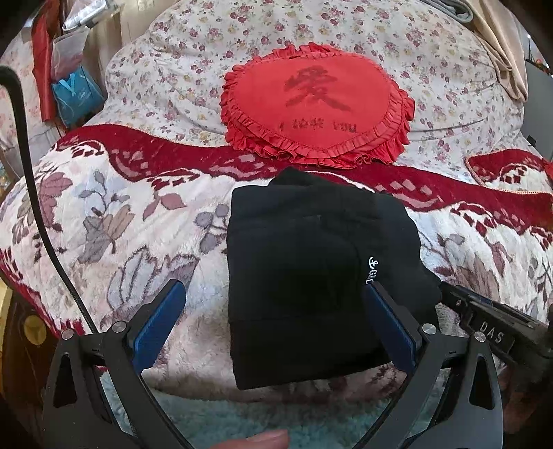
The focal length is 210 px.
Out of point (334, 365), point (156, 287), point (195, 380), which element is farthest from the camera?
point (156, 287)

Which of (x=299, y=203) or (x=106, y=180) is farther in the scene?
(x=106, y=180)

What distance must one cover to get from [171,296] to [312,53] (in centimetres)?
53.4

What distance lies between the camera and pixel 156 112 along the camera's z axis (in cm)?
49.5

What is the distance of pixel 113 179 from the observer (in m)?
0.332

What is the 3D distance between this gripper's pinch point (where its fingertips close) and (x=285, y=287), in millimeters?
26

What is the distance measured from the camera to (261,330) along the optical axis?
136mm

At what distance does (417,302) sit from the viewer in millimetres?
136

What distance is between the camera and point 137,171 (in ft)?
1.199

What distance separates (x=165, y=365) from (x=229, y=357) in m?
0.066

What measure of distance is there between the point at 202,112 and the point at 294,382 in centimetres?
58.3

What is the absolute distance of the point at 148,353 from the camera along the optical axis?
6.3 cm

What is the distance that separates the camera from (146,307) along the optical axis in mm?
78

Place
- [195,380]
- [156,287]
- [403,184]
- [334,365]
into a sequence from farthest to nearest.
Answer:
1. [403,184]
2. [156,287]
3. [195,380]
4. [334,365]

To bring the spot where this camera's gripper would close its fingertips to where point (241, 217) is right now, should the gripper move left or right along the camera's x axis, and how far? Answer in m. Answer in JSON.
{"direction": "left", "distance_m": 0.031}

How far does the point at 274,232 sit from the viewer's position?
18.3 centimetres

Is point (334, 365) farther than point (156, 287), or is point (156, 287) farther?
point (156, 287)

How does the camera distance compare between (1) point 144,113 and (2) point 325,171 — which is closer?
(2) point 325,171

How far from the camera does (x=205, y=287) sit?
19.7cm

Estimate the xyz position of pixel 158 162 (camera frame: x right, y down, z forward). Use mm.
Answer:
(-244, -136, 390)

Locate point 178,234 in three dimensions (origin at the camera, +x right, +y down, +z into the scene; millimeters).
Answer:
(-115, 10, 240)

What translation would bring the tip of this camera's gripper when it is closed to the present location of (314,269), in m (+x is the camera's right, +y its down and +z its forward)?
(0.030, -0.003, 0.023)

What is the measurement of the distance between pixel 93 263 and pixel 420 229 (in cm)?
45.5

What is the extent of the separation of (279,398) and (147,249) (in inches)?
8.71

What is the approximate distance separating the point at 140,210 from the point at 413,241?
363mm

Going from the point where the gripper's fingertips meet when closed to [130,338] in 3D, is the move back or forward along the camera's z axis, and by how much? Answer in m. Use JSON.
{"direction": "back", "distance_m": 0.073}

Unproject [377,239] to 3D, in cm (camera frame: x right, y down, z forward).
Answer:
(8.9, 1.2, 16.7)
